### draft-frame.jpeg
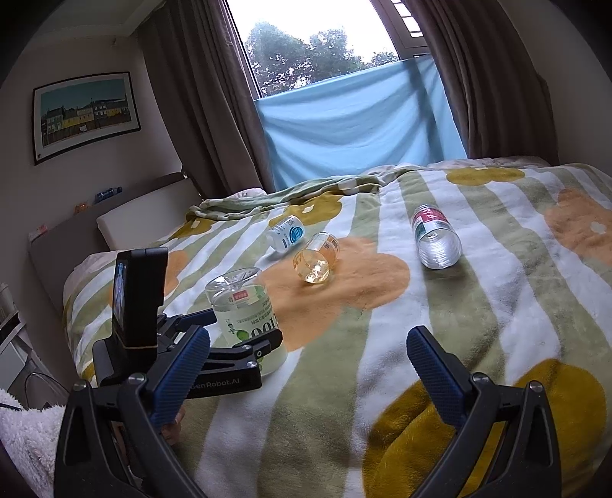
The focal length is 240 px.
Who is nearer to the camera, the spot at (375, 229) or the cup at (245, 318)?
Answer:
cup at (245, 318)
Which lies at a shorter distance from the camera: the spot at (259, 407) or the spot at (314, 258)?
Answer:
spot at (259, 407)
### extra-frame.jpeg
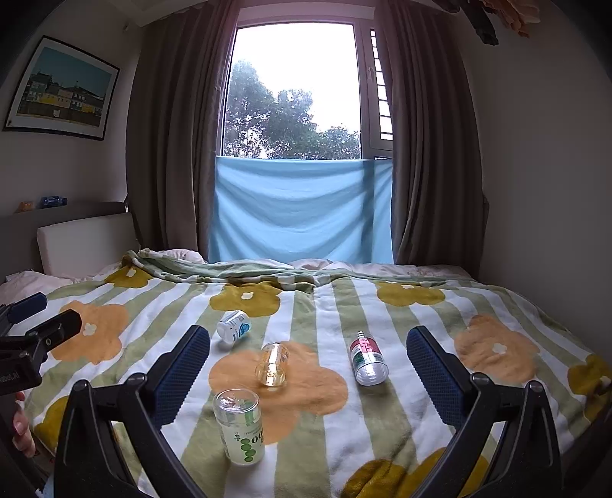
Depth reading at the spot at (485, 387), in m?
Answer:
0.057
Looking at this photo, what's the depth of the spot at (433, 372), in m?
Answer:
0.081
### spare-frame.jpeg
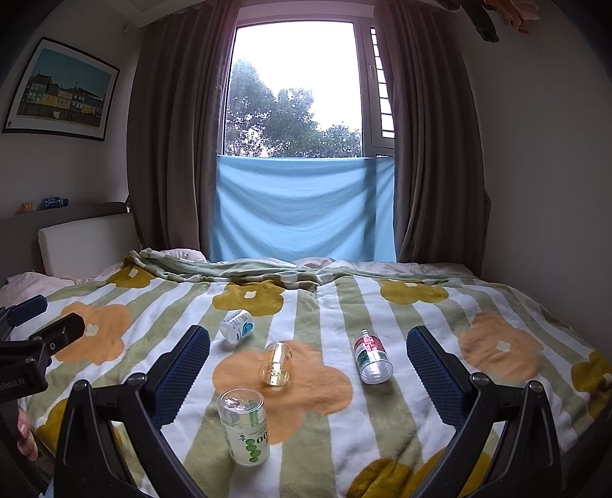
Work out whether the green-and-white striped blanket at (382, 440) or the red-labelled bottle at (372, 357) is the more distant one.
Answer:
red-labelled bottle
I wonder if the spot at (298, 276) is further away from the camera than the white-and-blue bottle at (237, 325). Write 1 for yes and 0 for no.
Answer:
1
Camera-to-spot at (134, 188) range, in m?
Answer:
1.095
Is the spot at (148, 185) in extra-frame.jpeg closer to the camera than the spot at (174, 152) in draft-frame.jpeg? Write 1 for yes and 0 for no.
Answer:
1
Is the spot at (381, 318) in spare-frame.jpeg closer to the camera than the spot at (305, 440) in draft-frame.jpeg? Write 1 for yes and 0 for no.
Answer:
0
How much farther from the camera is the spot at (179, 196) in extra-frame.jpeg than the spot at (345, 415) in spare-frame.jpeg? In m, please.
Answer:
0.756
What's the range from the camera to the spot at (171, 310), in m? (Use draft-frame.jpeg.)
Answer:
0.434
